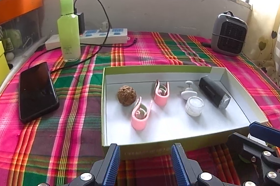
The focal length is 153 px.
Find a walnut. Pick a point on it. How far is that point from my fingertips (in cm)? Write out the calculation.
Where the fingertips would meet: pixel (144, 148), depth ≈ 13.1 cm
Walnut: pixel (126, 95), depth ≈ 20.9 cm
Ahead = object depth − fingertip depth = 20.9 − 13.1 = 7.8 cm
Right of the fingertips ≈ -2.5 cm
Down from the fingertips ≈ -5.3 cm
Straight-line distance = √(ahead² + right² + down²) = √(7.8² + (-2.5)² + (-5.3)²) = 9.8 cm
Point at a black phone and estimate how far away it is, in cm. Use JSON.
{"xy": [36, 91], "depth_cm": 22.0}
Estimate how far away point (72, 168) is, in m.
0.152
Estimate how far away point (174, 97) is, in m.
0.248
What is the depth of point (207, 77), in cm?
25.4
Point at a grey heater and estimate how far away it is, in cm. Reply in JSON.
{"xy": [229, 34], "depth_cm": 37.2}
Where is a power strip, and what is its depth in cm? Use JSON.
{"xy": [118, 38], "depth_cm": 38.6}
